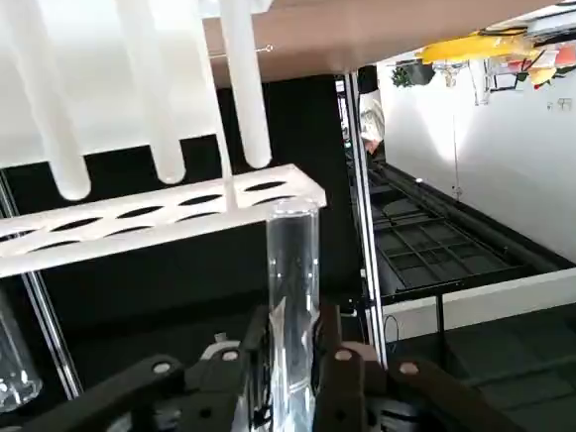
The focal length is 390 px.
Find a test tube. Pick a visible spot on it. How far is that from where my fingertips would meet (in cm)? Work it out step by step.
Where the fingertips would meet: at (298, 324), depth ~ 15.6 cm
Test tube: at (293, 219), depth ~ 13.3 cm
Ahead = object depth - fingertip depth = 13.3 - 15.6 = -2.3 cm
Right of the fingertips ~ 0.0 cm
Down from the fingertips ~ -4.4 cm
Distance = sqrt(ahead**2 + right**2 + down**2) = sqrt((-2.3)**2 + 0.0**2 + (-4.4)**2) = 5.0 cm
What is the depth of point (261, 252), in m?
1.395
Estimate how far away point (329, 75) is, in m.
1.280
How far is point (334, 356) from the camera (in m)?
0.109
